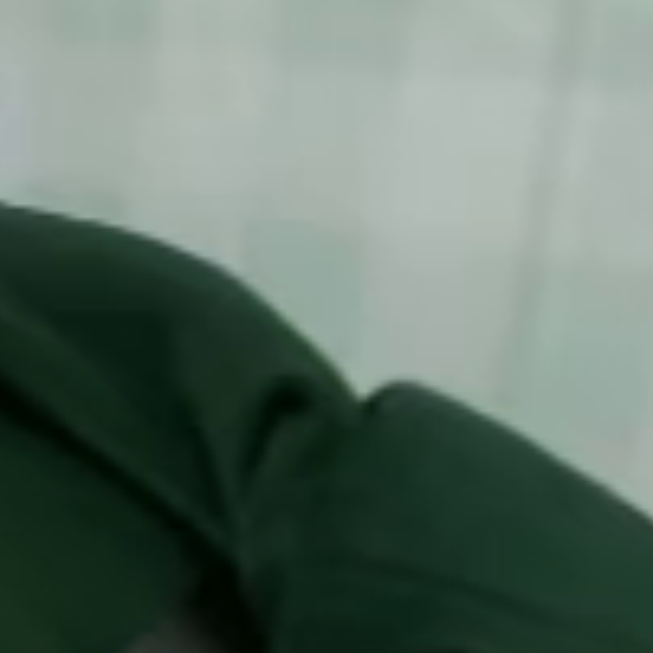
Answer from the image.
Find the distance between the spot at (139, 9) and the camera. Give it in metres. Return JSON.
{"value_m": 0.429}
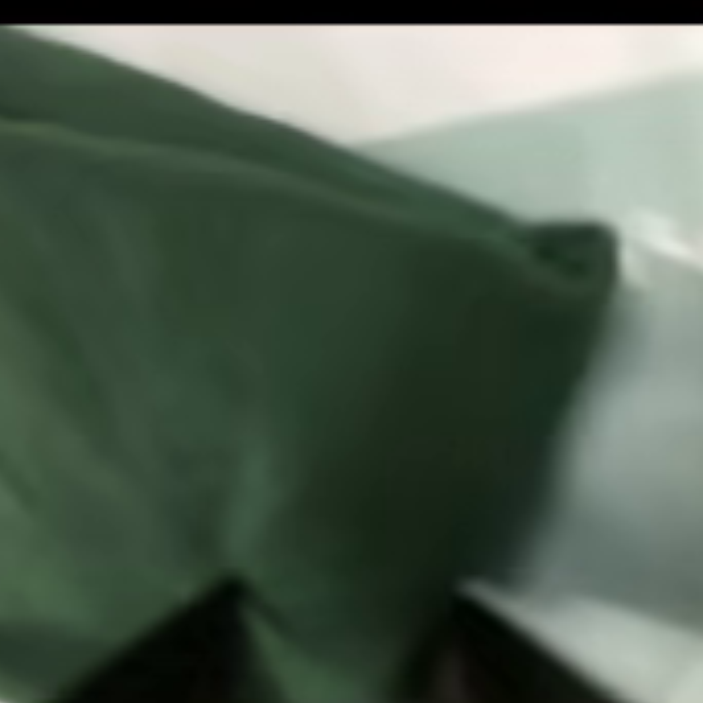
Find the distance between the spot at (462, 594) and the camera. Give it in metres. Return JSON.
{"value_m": 0.177}
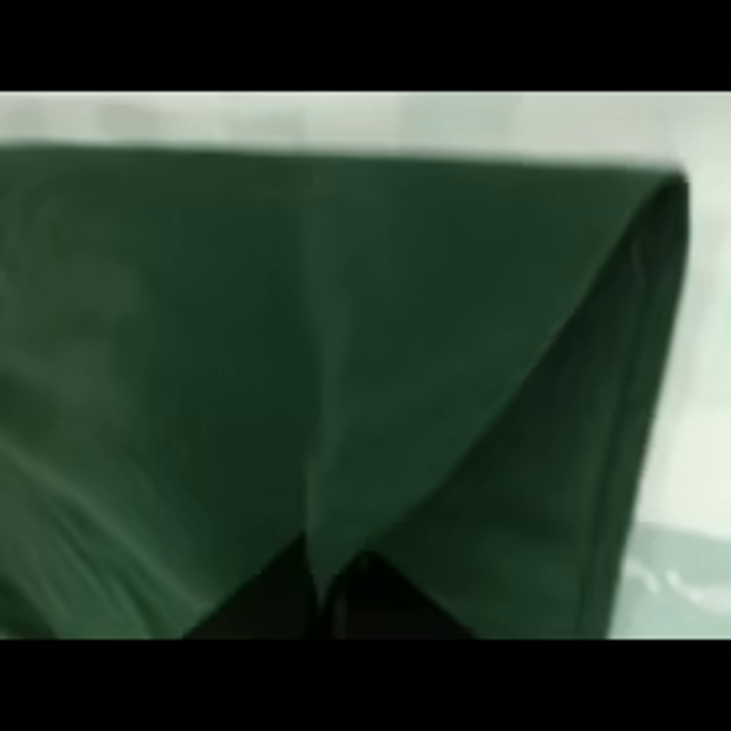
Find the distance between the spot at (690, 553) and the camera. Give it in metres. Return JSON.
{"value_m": 0.242}
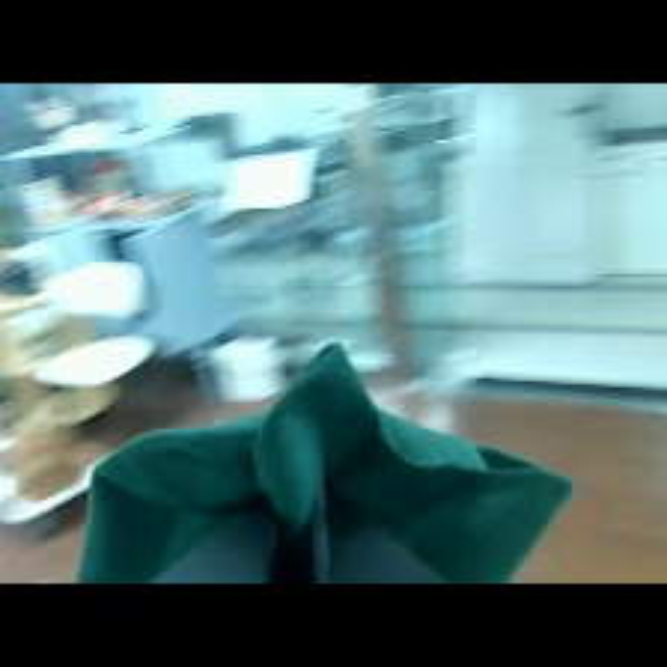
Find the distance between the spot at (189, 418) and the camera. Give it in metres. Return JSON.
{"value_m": 1.497}
